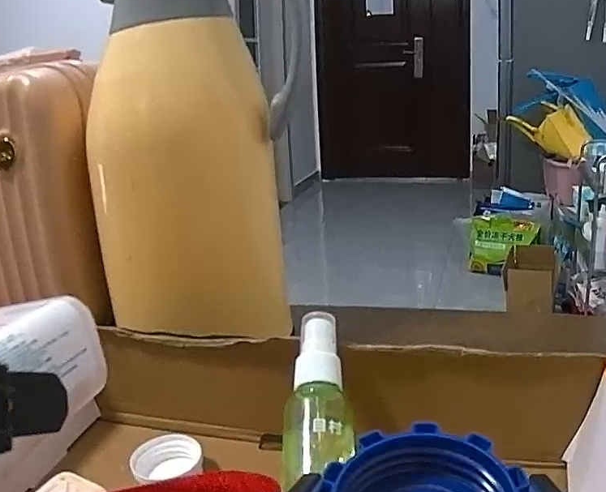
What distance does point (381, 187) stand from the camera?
4.546m

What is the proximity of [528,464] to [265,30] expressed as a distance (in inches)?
157.80

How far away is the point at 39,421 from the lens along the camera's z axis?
148 millimetres

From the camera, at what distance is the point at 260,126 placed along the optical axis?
0.417m

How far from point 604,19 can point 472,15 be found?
1.830m

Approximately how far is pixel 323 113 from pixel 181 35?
14.412ft

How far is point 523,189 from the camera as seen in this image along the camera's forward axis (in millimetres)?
2819

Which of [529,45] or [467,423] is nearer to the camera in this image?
[467,423]

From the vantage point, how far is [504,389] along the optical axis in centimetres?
28.0

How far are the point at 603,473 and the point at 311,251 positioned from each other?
10.095ft

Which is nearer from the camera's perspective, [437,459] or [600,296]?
[437,459]

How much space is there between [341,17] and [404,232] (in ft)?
6.586

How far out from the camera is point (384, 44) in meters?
4.416

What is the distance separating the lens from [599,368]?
0.260m

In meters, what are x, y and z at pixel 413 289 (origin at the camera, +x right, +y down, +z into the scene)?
(0.486, 0.193, 2.638)

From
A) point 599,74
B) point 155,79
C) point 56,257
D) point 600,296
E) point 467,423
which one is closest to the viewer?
point 467,423

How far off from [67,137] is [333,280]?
8.066 ft

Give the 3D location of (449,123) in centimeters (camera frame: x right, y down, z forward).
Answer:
(106.4, -94.2, 441.2)

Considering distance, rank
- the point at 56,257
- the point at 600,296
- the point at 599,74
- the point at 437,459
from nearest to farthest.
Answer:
the point at 437,459, the point at 56,257, the point at 600,296, the point at 599,74

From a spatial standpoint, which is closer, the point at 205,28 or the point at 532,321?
the point at 205,28

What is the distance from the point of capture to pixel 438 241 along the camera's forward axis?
3.283 m

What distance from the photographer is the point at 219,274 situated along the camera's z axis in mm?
419

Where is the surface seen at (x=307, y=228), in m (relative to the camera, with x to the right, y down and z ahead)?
(0.023, -0.103, 3.697)
